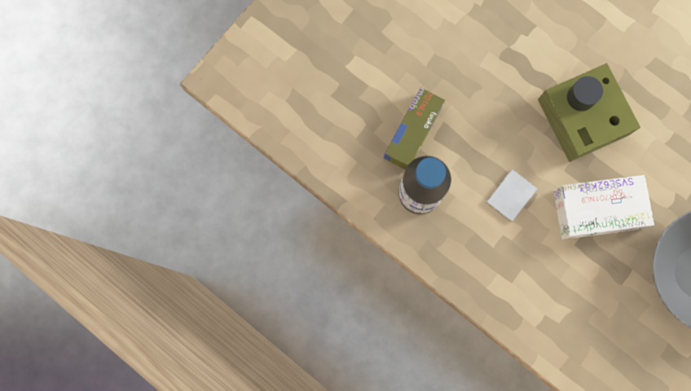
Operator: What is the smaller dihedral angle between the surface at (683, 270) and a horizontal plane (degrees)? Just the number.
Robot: 0
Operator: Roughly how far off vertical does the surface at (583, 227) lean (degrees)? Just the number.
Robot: 90
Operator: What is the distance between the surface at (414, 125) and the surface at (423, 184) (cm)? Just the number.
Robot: 13
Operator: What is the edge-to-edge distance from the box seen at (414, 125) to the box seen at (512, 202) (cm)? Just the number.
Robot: 10
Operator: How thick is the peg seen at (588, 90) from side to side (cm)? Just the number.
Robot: 3
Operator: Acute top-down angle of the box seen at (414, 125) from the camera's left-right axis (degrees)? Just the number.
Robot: 62
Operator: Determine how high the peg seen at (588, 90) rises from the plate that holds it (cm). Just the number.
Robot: 3
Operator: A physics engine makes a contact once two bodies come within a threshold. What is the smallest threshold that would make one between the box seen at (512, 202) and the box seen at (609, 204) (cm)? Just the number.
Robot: 2
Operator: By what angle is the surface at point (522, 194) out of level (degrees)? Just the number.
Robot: 0
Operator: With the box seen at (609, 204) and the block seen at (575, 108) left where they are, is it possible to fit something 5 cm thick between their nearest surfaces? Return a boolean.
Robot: false
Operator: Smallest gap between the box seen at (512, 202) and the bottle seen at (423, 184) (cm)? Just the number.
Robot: 5
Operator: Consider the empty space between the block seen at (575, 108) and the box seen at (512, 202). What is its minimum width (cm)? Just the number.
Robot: 5
